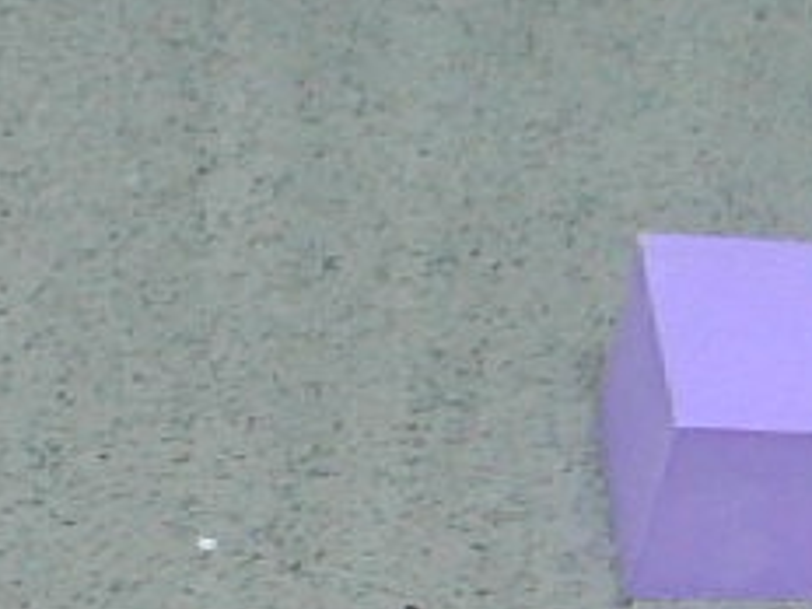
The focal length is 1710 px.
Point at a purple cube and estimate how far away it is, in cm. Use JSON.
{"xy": [771, 428], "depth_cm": 36.1}
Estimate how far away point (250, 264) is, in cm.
45.0
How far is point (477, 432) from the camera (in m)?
0.426
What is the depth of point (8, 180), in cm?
45.3
